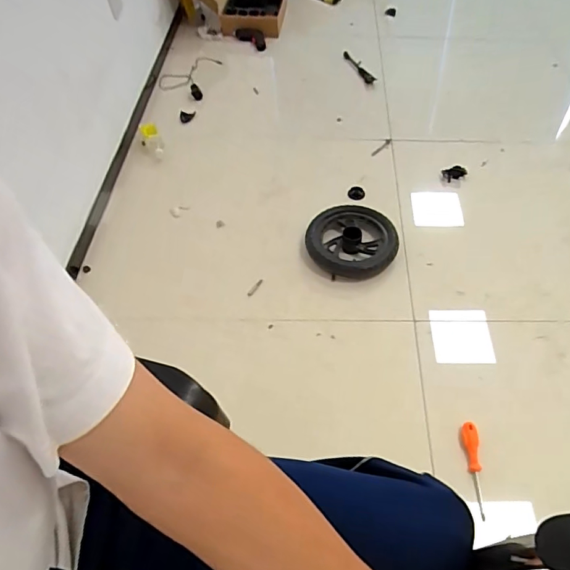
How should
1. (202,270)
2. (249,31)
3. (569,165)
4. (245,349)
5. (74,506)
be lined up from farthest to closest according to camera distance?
(249,31) → (569,165) → (202,270) → (245,349) → (74,506)

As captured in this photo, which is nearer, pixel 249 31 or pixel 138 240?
pixel 138 240

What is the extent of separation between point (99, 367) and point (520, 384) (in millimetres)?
1139

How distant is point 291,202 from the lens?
1593 millimetres

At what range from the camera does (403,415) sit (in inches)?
39.78

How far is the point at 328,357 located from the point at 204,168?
0.91 m

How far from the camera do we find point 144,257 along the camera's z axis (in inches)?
58.04

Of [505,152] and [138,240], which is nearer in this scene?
[138,240]

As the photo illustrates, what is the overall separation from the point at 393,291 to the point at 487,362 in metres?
0.32

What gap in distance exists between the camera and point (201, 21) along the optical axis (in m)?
2.15

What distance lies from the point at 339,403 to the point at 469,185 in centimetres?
98.7

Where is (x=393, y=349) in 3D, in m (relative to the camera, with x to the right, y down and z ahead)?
(0.280, 0.164, 1.144)

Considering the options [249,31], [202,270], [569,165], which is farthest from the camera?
[249,31]

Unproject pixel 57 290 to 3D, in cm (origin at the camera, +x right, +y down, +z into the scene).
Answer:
(-11.3, 0.4, 25.4)

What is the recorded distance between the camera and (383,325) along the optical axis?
47.19 inches

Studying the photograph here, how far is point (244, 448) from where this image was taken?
0.32 meters

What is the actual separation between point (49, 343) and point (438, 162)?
1.70 meters

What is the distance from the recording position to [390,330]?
118.4 cm

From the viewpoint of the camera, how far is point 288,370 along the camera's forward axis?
113.3cm

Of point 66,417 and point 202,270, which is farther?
point 202,270

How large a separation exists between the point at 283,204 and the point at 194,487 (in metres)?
1.34

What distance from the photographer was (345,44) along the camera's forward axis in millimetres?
2120

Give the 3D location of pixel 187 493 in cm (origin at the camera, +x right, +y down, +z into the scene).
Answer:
(-6.0, 13.2, 29.6)
